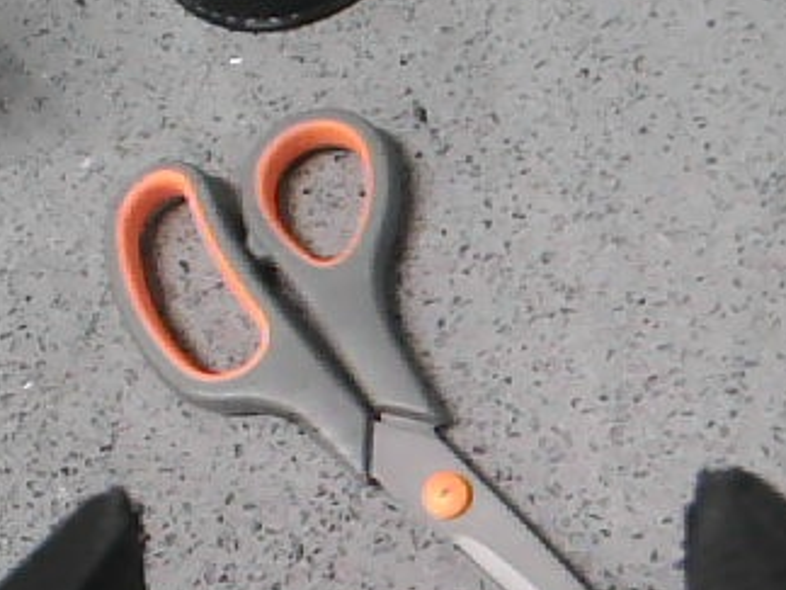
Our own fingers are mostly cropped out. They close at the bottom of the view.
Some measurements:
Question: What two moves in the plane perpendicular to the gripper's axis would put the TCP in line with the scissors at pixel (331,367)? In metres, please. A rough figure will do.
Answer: 0.02 m left and 0.05 m down.

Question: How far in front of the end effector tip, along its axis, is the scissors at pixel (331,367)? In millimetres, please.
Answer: 145 mm.

